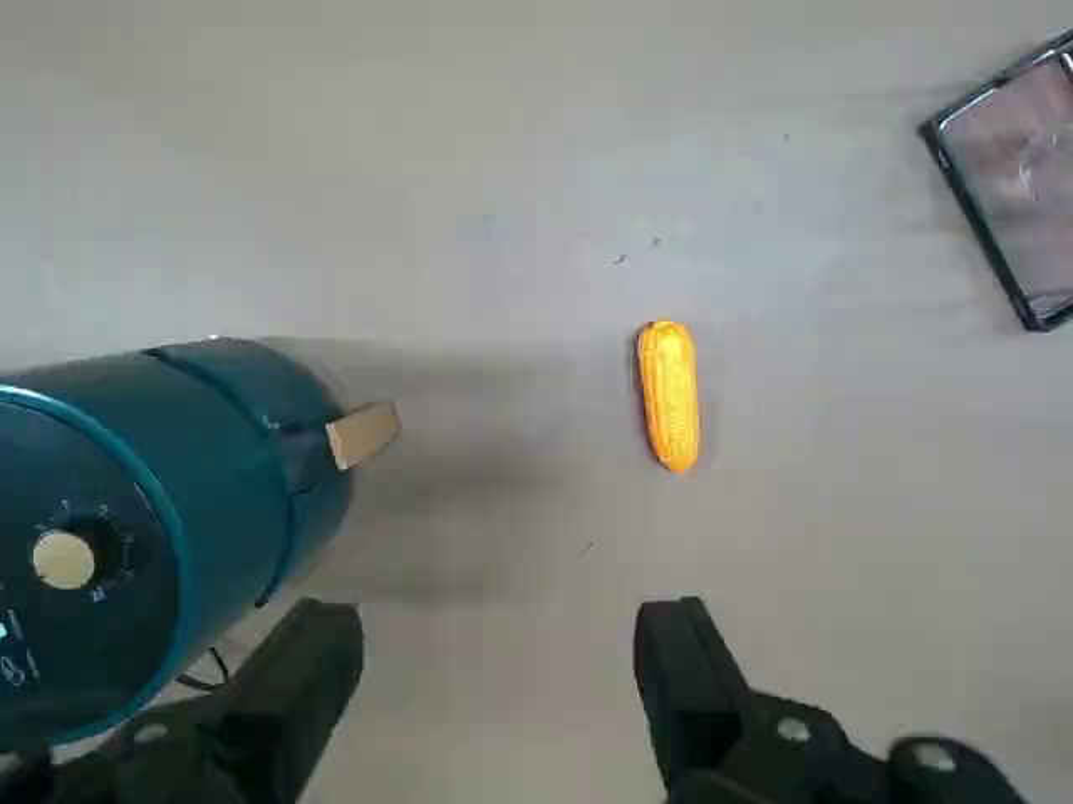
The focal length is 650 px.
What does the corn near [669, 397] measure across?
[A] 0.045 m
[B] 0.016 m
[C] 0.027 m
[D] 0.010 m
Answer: A
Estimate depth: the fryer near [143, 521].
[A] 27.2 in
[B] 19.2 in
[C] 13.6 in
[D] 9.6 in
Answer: C
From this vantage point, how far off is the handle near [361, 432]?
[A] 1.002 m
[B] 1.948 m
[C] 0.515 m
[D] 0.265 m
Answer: C
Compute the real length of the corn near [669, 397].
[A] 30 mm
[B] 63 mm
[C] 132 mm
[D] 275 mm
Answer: C
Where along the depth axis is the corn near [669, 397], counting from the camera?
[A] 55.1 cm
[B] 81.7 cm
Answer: A
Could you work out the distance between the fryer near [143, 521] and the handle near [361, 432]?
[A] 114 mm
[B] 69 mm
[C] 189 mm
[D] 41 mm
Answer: C
